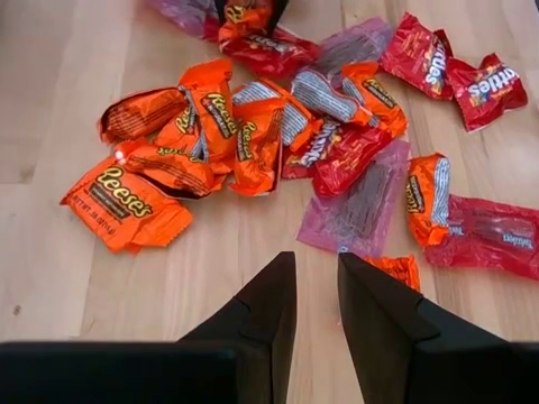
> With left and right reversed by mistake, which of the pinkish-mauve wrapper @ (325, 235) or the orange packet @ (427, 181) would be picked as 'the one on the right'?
the pinkish-mauve wrapper
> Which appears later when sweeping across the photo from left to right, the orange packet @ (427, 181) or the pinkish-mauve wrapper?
the orange packet
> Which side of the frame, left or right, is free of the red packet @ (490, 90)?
left
